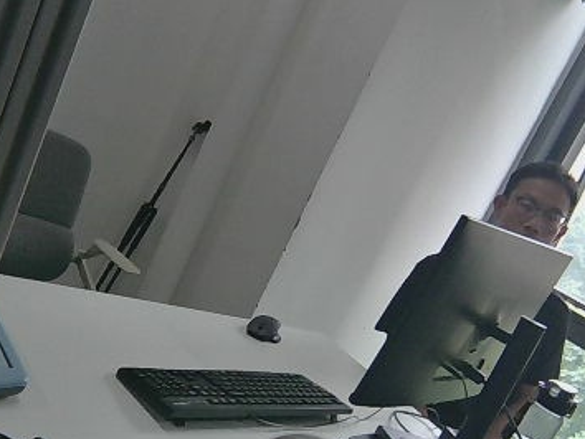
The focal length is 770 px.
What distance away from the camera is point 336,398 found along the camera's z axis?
4.592ft

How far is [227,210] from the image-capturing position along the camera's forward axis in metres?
2.671

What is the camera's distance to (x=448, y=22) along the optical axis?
8.331 feet

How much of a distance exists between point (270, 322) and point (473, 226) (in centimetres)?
68.4

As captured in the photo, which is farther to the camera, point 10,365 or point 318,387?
point 318,387

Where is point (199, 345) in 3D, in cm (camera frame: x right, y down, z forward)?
(-17.6, 23.9, 143.1)

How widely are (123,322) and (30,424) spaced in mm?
467

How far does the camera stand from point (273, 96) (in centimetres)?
262.4

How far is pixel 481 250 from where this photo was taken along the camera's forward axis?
3.716 feet

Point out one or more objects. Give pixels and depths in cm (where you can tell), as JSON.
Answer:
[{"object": "person", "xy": [542, 175]}, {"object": "white desk", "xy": [129, 347], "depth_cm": 127.3}, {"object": "monitor", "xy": [473, 296], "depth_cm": 119.2}, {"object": "keyboard", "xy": [225, 391], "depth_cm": 120.8}]

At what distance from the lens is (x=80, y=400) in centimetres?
102.2

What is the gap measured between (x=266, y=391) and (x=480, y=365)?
1.281 feet

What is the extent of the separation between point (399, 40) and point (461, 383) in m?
1.370

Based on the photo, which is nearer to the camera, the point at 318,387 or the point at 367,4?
the point at 318,387

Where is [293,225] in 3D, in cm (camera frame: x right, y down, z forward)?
(0.2, 2.0, 249.5)

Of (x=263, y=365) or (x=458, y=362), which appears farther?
(x=263, y=365)

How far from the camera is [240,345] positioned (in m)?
1.538

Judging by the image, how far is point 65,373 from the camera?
3.528ft
